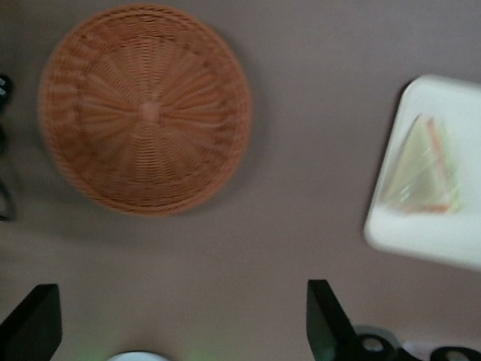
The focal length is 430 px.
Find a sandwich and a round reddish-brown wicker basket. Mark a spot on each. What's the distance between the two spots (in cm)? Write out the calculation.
Sandwich: pixel (419, 169), depth: about 63.8 cm
Round reddish-brown wicker basket: pixel (145, 108), depth: about 62.5 cm
Difference across the image: about 41.9 cm
Depth difference = 63.8 - 62.5 = 1.3 cm
Distance = sqrt(difference across the image^2 + depth difference^2) = sqrt(41.9^2 + 1.3^2) = 41.9 cm
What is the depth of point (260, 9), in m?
0.605
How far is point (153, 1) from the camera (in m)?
0.609
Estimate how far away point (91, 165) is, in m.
0.629
